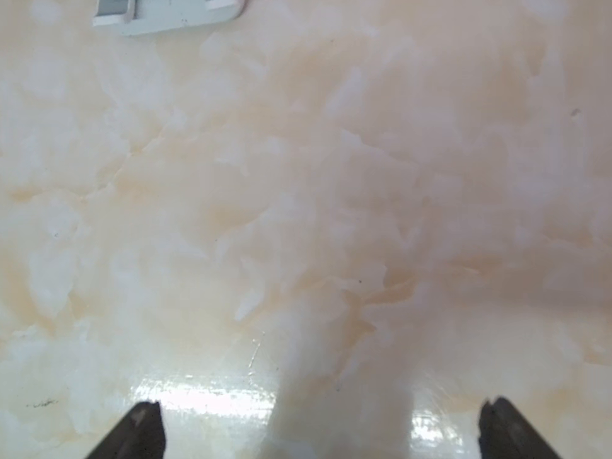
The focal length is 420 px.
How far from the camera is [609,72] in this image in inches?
6.38

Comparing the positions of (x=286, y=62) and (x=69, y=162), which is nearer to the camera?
(x=286, y=62)

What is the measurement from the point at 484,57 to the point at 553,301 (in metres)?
0.098

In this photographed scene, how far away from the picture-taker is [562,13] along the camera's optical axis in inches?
6.43

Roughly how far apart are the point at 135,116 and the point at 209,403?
127 millimetres

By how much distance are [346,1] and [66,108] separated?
14.2 cm

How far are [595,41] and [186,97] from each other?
0.176 m

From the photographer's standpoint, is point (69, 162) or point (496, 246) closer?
point (496, 246)

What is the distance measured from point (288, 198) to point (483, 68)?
0.097m

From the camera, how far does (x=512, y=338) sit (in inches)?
6.89

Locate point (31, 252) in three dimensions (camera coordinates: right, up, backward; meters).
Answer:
(-0.133, -0.009, -0.211)

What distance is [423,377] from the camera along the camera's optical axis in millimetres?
181

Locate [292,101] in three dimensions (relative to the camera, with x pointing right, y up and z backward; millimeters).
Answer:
(-6, 54, -185)

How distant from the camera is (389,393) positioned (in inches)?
7.23

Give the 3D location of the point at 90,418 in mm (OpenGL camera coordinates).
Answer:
(-100, -81, -209)

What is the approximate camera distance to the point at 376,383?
0.605ft

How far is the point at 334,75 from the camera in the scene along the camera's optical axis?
18.1cm

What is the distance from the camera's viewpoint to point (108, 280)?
204 mm

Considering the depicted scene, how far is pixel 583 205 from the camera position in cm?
16.7

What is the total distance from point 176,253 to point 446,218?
0.121 meters

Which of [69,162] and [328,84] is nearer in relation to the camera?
[328,84]
